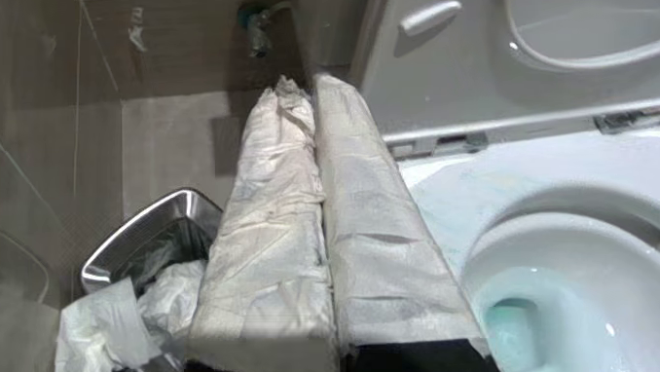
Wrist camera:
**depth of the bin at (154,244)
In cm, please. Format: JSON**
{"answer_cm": 71.5}

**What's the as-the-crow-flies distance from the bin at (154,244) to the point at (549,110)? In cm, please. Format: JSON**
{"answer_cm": 43.9}

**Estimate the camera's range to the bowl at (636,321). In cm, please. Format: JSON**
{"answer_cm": 68.2}

